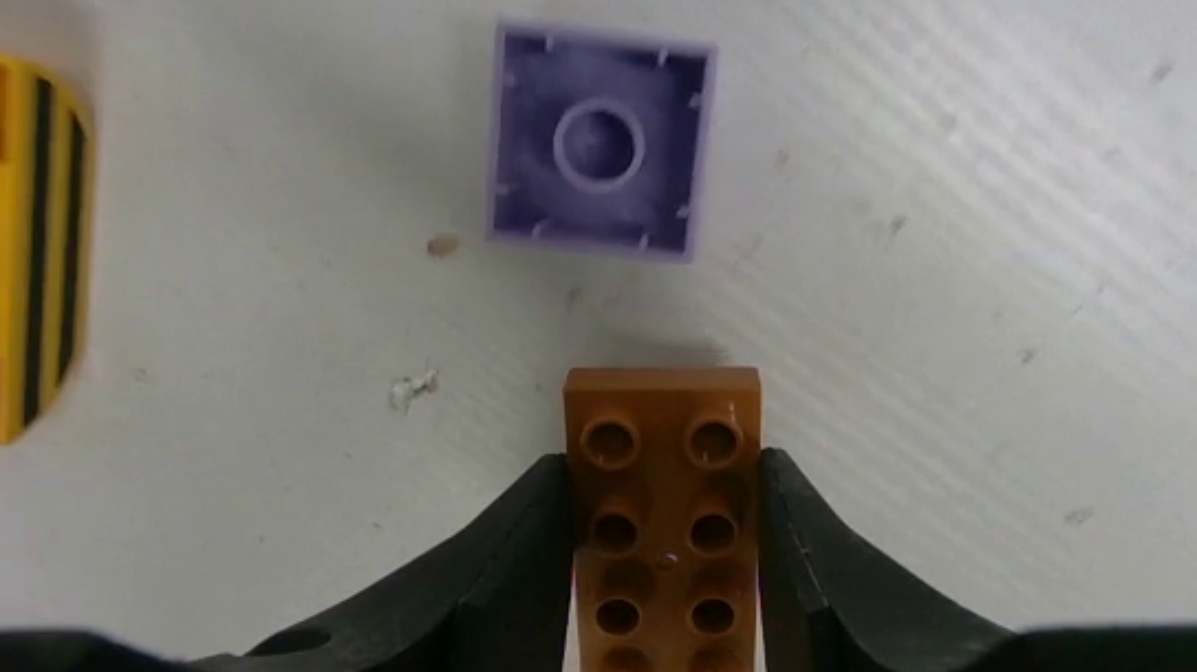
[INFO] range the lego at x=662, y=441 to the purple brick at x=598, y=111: 5 cm
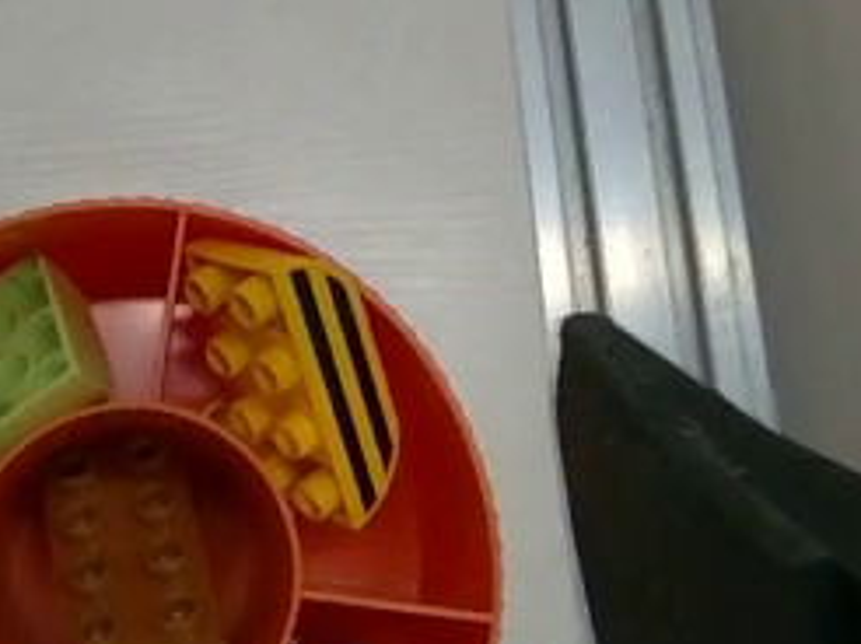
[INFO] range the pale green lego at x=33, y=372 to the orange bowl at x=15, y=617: 5 cm
